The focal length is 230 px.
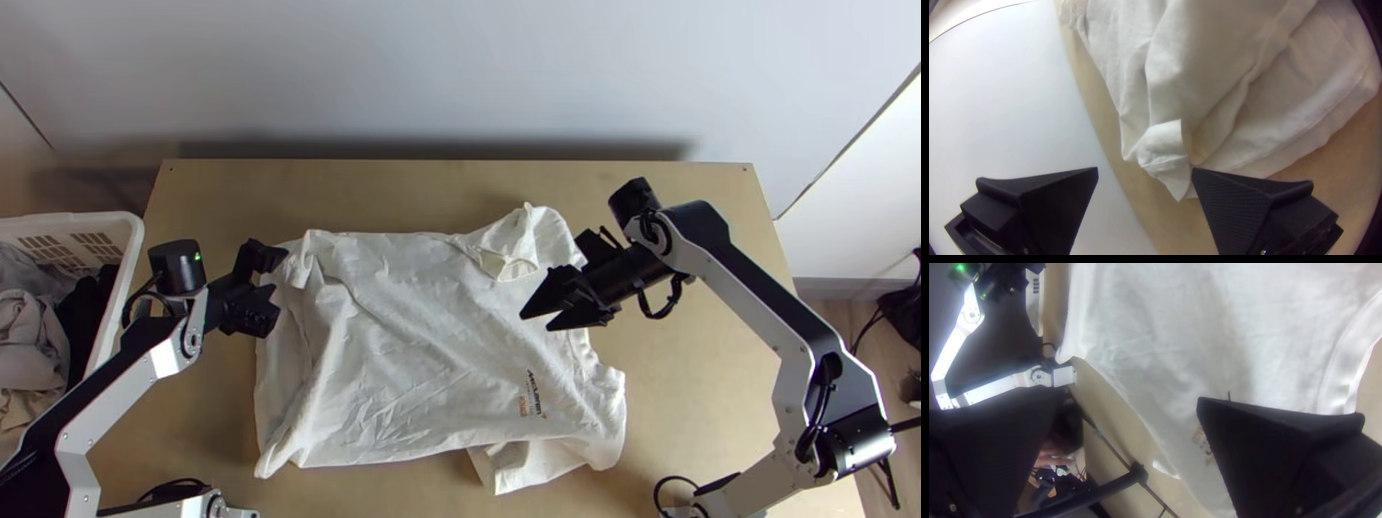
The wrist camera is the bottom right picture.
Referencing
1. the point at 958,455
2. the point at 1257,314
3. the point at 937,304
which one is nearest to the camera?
the point at 958,455

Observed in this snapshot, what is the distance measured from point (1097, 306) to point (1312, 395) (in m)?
0.34

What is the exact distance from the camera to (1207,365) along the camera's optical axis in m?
0.24

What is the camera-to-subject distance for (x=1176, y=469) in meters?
0.26

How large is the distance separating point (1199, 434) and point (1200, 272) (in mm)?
171

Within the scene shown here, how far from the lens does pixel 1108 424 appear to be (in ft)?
1.64

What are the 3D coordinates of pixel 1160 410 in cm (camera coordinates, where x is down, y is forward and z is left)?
(2.6, 28.4, -0.6)

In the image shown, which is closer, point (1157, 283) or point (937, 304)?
point (1157, 283)

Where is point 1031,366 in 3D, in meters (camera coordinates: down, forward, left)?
(-0.052, 0.515, 0.317)

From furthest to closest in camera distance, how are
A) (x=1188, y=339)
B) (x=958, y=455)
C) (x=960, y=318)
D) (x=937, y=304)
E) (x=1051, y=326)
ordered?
1. (x=937, y=304)
2. (x=1051, y=326)
3. (x=960, y=318)
4. (x=1188, y=339)
5. (x=958, y=455)

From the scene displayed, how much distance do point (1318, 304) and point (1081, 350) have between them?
44.0 centimetres

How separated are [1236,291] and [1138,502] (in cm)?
49.8

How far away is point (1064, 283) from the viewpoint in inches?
19.52

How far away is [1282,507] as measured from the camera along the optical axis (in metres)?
0.06

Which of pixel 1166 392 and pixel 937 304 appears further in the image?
pixel 937 304

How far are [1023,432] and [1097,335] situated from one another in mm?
345

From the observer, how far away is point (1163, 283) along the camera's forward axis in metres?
0.25

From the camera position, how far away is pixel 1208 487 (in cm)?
23.3

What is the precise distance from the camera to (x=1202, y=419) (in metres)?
0.11

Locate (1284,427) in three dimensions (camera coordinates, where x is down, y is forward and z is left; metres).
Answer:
(0.012, 0.056, -0.037)

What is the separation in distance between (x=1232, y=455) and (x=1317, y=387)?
0.14 meters

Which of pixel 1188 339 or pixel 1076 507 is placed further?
pixel 1076 507

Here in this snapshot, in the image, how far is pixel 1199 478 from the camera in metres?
0.24
